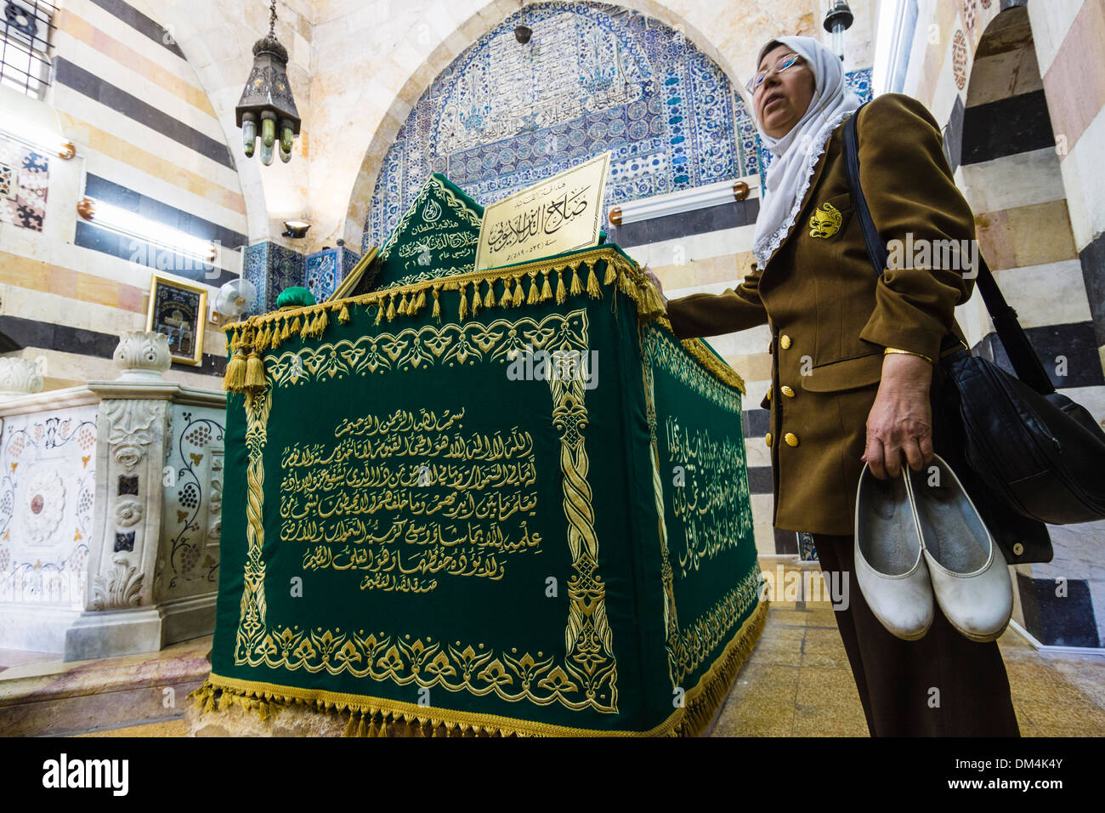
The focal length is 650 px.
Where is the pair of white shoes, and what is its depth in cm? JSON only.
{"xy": [928, 554], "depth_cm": 85.1}
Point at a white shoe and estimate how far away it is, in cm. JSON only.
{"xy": [960, 554], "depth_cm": 86.3}
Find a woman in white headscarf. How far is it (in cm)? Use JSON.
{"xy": [853, 357], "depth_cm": 104.9}
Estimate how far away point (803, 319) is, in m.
1.125
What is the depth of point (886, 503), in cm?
95.0
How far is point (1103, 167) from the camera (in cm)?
139.9
